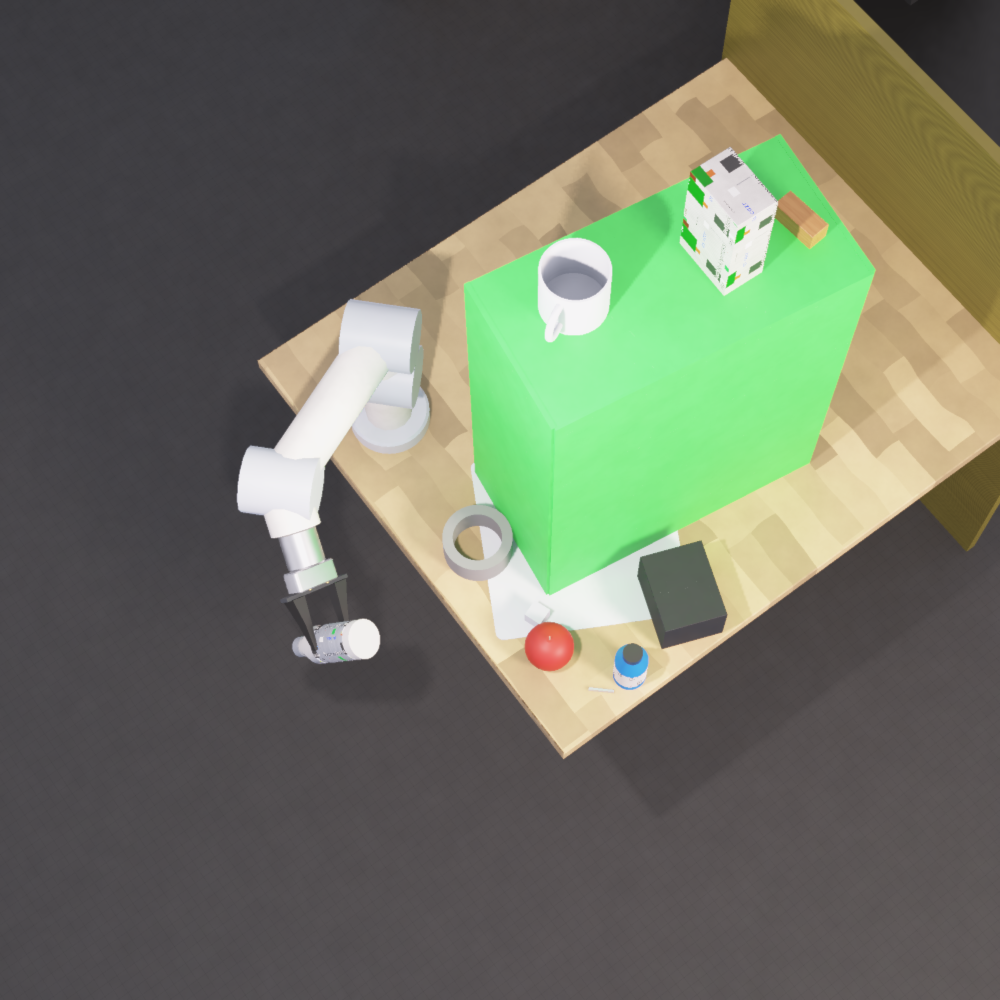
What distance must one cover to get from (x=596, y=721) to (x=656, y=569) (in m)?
0.245

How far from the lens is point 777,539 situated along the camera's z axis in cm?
298.1

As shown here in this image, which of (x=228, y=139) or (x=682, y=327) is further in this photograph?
(x=228, y=139)

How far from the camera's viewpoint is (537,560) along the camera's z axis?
9.455ft

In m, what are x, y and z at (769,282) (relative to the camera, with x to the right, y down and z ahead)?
(0.347, -0.280, 2.466)

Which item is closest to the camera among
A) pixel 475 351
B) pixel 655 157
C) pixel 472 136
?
pixel 475 351

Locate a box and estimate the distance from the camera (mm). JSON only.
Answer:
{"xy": [727, 220], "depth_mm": 2316}

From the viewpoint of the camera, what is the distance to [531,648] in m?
2.857

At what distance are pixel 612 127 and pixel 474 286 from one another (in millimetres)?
1690

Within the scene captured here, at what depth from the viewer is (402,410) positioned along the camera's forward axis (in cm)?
297.6

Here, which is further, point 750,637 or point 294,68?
point 294,68

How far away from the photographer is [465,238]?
3.194m

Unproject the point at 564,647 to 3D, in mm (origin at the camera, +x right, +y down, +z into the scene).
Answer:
(96, 219, 2852)

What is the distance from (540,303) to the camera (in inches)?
95.44

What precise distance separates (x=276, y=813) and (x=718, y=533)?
104.4 centimetres

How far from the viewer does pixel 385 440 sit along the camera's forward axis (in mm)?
3015

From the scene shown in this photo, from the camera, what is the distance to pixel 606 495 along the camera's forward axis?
8.811ft

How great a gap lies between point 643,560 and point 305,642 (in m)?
0.519

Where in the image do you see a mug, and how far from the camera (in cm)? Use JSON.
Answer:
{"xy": [573, 287], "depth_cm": 246.2}
